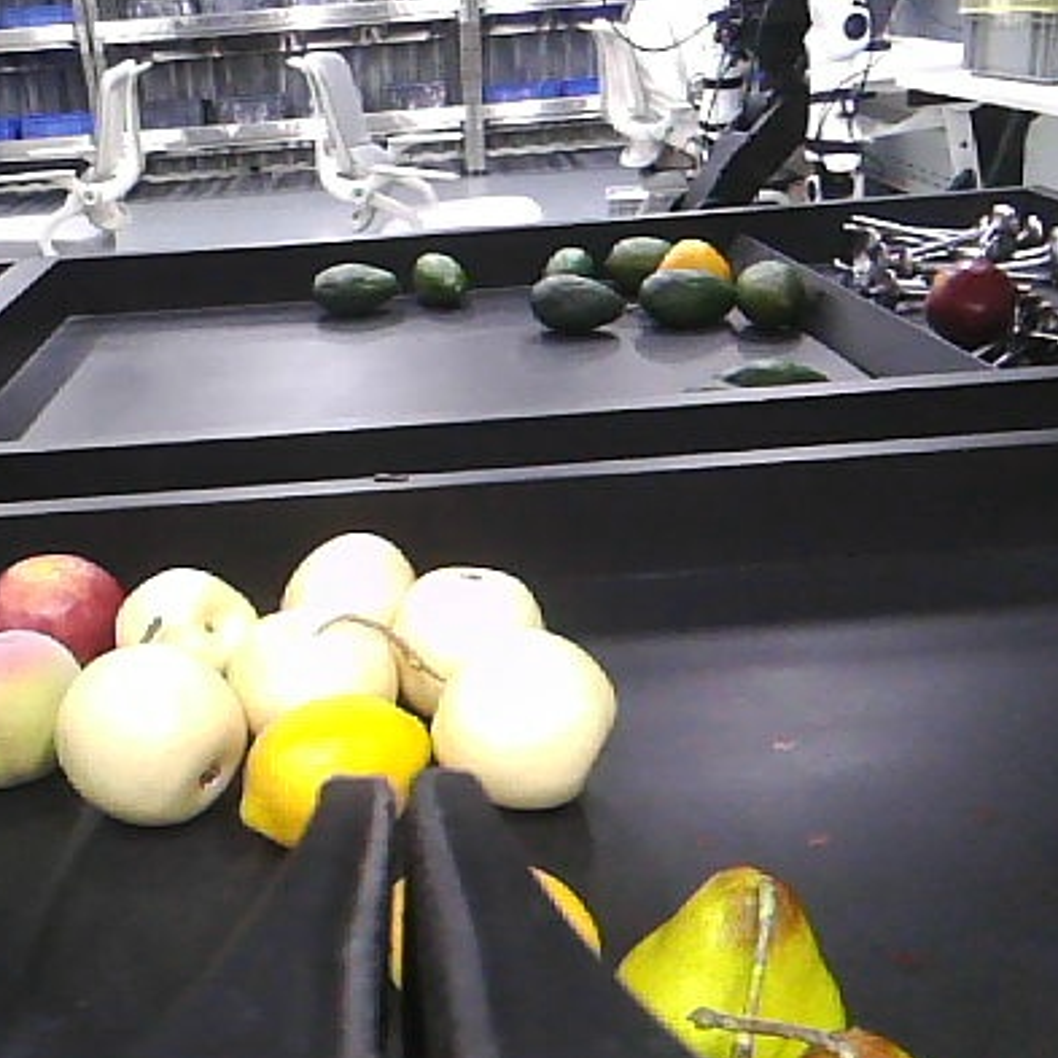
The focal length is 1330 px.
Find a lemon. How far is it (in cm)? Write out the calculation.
Position in the image: (321, 741)
Edges: (239, 800), (420, 722)
Size in pixels = √((420 − 239)² + (800 − 722)²) = 197 px
Actual size ≈ 8.7 cm
Depth = focal length × actual size / size in pixels = 1330 × 8.7 / 197 = 58.7 cm
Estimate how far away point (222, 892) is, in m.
0.575
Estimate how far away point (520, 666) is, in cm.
59.6
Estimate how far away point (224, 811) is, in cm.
63.1
